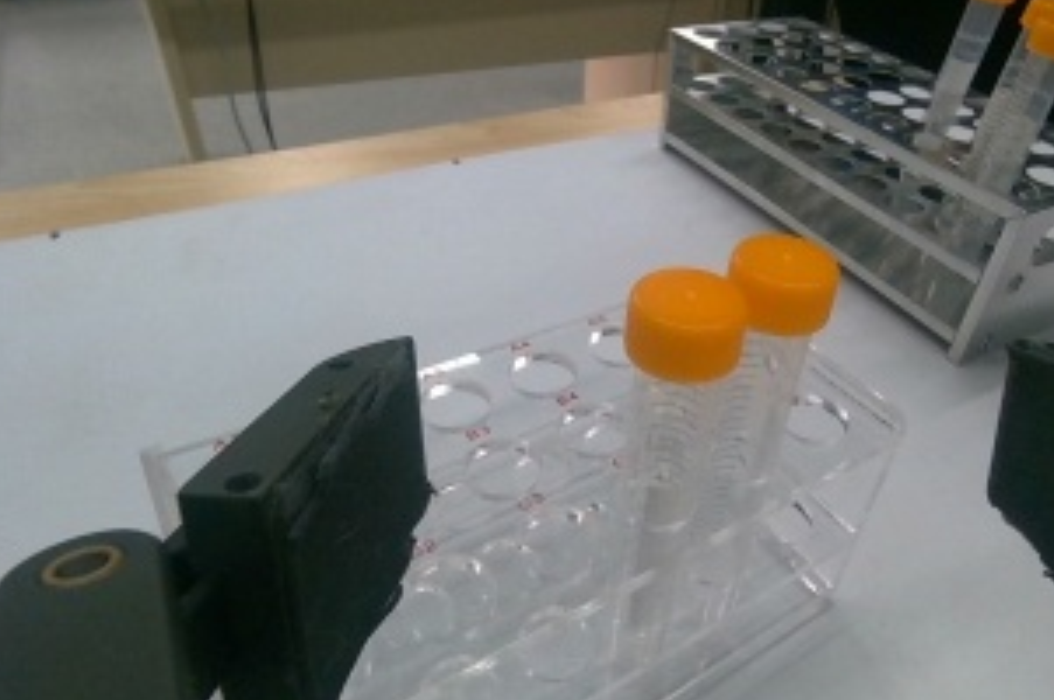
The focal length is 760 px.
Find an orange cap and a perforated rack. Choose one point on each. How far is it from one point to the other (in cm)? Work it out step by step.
Orange cap: at (688, 313), depth ≈ 12.8 cm
Perforated rack: at (796, 106), depth ≈ 37.3 cm
Difference across the image ≈ 14.0 cm
Depth difference = 37.3 - 12.8 = 24.5 cm
Distance = √(difference across the image² + depth difference²) = √(14.0² + 24.5²) = 28.2 cm
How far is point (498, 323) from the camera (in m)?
0.325
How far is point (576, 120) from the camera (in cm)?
56.1
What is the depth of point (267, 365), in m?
0.292
